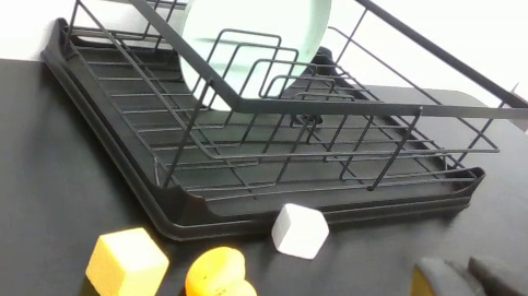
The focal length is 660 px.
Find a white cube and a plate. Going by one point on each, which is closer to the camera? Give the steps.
White cube: at (301, 229), depth ~ 54.7 cm
Plate: at (262, 4), depth ~ 75.0 cm
Comparison: 54.7 < 75.0
Answer: white cube
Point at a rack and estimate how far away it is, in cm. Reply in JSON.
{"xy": [194, 155], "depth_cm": 62.8}
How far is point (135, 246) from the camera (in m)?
0.443
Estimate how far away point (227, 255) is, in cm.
46.1
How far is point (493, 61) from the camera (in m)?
1.234
